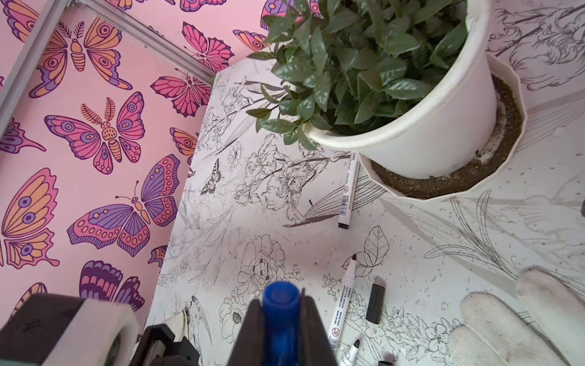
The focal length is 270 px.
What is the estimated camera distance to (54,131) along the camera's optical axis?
575 millimetres

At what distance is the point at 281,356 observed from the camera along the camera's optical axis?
0.090 meters

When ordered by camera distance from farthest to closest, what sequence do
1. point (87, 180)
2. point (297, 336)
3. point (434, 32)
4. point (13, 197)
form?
point (87, 180), point (13, 197), point (434, 32), point (297, 336)

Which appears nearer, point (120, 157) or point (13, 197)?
point (13, 197)

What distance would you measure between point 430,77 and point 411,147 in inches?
2.17

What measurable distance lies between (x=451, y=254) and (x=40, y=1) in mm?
863

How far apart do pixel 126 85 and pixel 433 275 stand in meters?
0.754

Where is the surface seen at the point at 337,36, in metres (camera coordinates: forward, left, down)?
(0.197, -0.033, -0.102)

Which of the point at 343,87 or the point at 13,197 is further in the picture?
the point at 13,197

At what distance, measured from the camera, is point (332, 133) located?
0.229 meters

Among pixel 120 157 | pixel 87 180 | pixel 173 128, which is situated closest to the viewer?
pixel 87 180

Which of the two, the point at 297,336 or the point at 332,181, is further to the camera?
the point at 332,181

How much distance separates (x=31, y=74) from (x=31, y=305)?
63.7cm

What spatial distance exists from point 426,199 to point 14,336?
313 mm

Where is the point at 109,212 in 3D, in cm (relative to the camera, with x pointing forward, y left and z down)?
(65.8, 44.7, 6.6)

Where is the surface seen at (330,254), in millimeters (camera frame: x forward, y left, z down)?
(366, -47, 85)

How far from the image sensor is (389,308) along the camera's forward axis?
0.301 meters

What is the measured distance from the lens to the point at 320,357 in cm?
7.2

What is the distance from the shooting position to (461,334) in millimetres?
255

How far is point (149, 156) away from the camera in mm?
717

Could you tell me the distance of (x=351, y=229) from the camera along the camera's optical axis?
35.4cm

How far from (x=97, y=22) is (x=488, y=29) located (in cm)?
79.8

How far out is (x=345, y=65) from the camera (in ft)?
0.605
